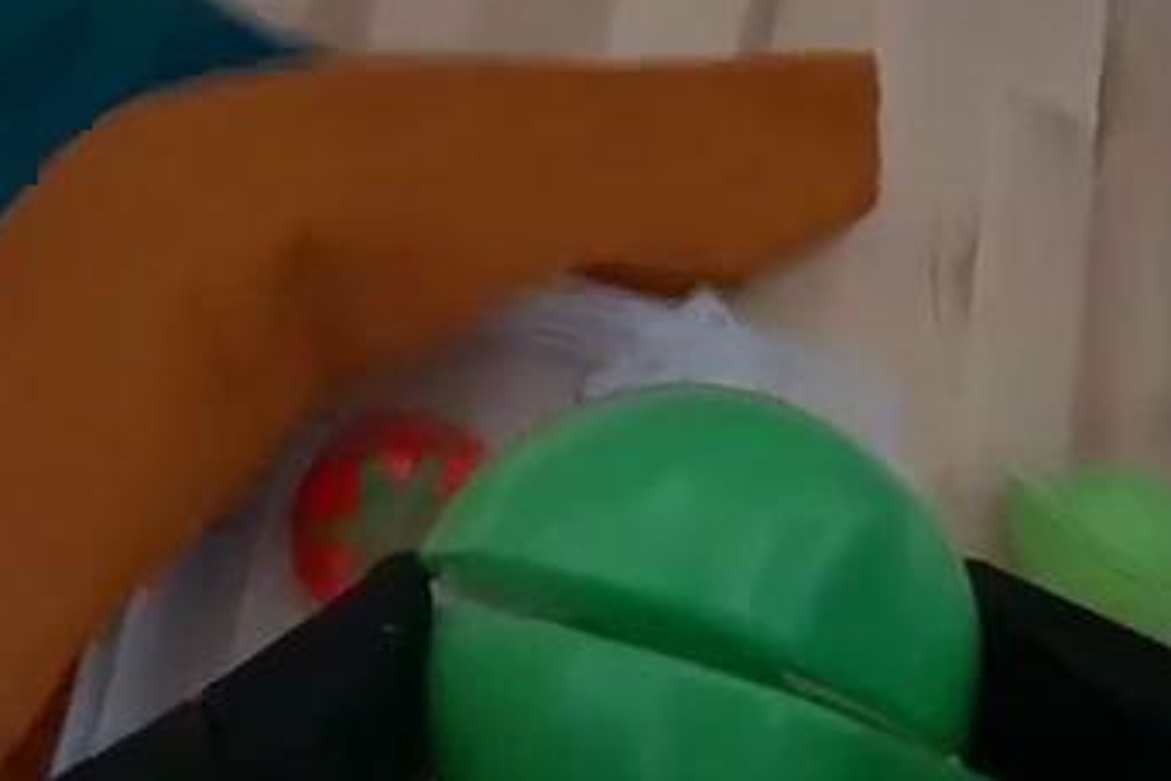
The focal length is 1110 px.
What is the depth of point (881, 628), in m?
0.08
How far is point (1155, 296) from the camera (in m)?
0.40
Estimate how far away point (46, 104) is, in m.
0.30
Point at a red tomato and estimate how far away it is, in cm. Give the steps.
Position in the image: (392, 467)
Edge pixels: (295, 570), (443, 422)
Size in the image = sqrt((443 - 295)^2 + (570 - 422)^2) = 209 px
Real size ≈ 4.8 cm
Distance from the camera = focal length * real size / size in the image = 1110 * 4.8 / 209 = 25.5 cm
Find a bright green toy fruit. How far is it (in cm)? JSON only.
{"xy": [710, 635], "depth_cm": 8.1}
